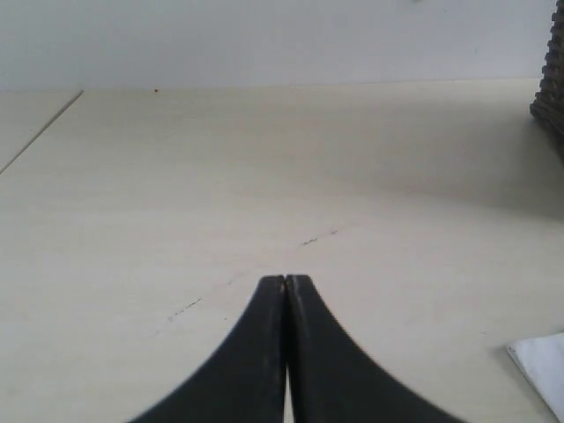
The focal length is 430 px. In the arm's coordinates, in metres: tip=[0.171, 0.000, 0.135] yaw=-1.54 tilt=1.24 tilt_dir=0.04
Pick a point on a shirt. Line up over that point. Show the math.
Shirt: at (542, 361)
Where the gripper would land: below the image
Offset right in the image ≈ 0.153 m
Offset up in the image ≈ 0.065 m
Image right, in the arm's axes = (cos(yaw), sin(yaw)) = (cos(-1.54), sin(-1.54)) = (0.031, -1.000)
Image up, in the arm's axes = (-sin(yaw), cos(yaw)) = (1.000, 0.031)
Move = offset right * image right + offset up * image up = 0.153 * (0.031, -1.000) + 0.065 * (1.000, 0.031) = (0.070, -0.151) m
New position = tip + move = (0.171, 0.000) + (0.070, -0.151) = (0.241, -0.151) m
Length of the move = sqrt(0.070^2 + (-0.151)^2) = 0.166 m
Lined up to begin with (within 0.02 m)? 0.166 >= 0.02, so no
